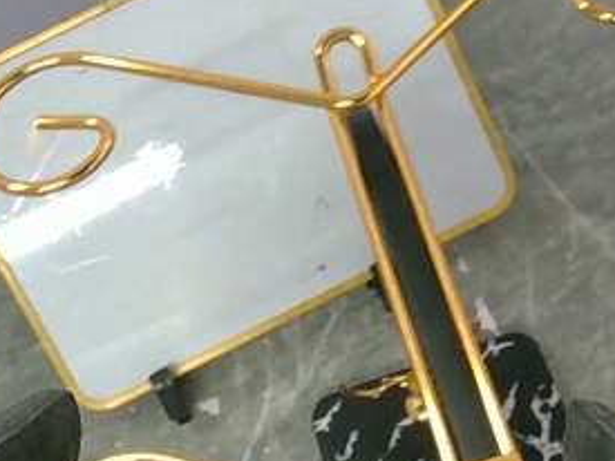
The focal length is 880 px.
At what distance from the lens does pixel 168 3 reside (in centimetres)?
51.0

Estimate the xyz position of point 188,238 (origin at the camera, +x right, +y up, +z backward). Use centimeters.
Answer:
(-7.0, -0.5, -52.2)

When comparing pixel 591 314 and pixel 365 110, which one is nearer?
pixel 365 110

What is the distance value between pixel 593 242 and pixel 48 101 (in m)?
0.336

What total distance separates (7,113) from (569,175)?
344 millimetres

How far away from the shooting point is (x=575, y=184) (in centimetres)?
56.0

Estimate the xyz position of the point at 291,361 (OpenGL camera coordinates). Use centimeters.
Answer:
(-1.0, -8.2, -54.4)

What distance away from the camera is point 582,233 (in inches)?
21.43

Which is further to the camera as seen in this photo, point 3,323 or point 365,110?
point 3,323

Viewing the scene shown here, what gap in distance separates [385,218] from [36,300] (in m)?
0.313

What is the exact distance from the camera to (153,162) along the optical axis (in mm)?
516

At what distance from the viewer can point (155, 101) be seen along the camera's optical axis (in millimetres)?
513

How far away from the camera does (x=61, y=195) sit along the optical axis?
1.681 ft

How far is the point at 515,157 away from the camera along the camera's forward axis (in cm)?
57.7

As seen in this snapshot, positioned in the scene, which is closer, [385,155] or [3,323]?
[385,155]

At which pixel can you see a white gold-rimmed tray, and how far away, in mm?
[218,164], 520 mm

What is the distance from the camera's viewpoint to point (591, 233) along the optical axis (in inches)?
21.38
